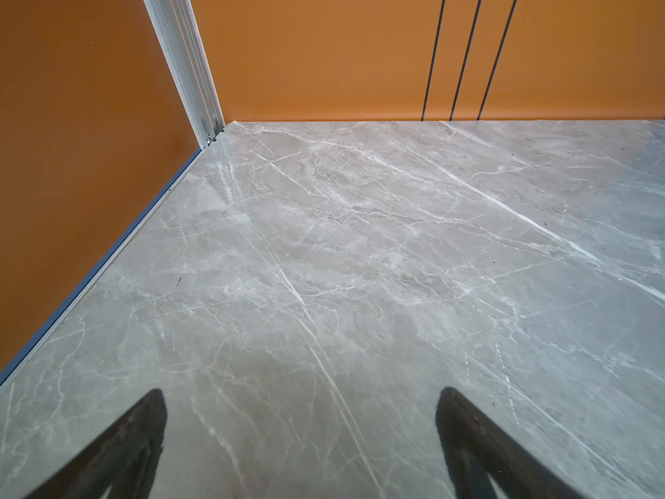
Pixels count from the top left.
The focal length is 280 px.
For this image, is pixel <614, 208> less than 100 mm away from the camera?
no

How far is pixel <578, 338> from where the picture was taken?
~186 mm

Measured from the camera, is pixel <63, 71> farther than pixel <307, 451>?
yes

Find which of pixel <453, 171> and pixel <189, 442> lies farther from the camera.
pixel <453, 171>

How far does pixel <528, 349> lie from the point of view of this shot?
~182 mm

